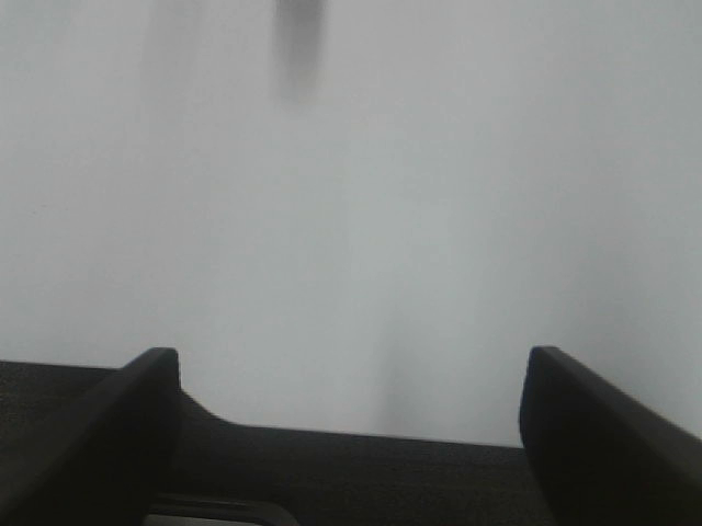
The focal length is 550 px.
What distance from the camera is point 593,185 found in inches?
12.97

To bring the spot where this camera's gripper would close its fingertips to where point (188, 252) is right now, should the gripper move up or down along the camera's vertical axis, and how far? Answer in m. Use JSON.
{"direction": "up", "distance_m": 0.026}

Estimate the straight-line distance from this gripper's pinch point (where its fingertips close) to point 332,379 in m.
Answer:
0.19

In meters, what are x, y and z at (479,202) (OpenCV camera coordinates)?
(0.077, -0.025, 0.329)

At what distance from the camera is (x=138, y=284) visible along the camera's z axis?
1.052 ft

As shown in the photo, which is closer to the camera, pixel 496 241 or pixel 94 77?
pixel 496 241

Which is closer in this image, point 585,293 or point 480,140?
point 585,293

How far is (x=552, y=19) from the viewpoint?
1.178ft

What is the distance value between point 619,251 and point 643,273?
1.8 cm

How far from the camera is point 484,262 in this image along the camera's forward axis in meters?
0.32

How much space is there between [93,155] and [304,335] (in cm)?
17.4

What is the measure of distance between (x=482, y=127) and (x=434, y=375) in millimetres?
154

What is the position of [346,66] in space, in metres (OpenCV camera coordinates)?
(-0.003, -0.115, 0.354)

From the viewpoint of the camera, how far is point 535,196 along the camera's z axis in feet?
1.08

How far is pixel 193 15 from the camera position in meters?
0.37

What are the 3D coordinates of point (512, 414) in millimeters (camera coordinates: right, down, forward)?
(87, 92, 297)

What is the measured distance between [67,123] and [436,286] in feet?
0.82

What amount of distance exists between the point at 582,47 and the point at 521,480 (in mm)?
264

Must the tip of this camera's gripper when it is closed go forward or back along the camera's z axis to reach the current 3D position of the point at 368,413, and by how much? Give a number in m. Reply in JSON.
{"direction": "forward", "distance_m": 0.179}

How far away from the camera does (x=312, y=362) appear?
0.31 metres

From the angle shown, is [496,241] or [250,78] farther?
[250,78]

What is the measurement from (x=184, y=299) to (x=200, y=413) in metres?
0.06

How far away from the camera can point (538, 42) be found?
1.165 feet

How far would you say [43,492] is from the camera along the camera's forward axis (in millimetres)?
68

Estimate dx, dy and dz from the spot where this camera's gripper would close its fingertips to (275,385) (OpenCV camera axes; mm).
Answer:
(-42, 47, 184)
